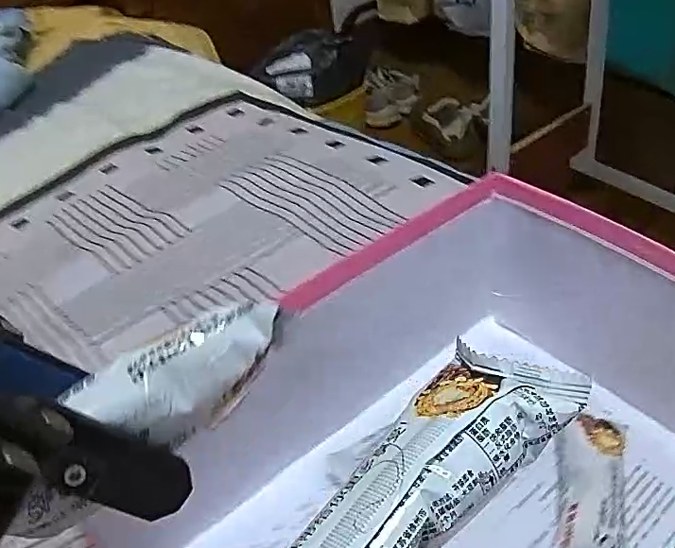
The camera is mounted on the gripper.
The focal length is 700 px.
> I'd like the distance from the camera to the surface at (10,258).
0.59 m
> Please tell me the depth of the surface at (486,105) as seen from the camera.
1.54 m
> For the surface at (147,52) and the surface at (598,133), which is farther from the camera?
The surface at (598,133)
> I'd like to know which is nearer the camera: the surface at (640,25) or the surface at (429,58).
The surface at (640,25)
> How far is it from the surface at (598,133) over to the surface at (640,25)?
0.25 m
> distance camera the surface at (406,112)
1.61 m
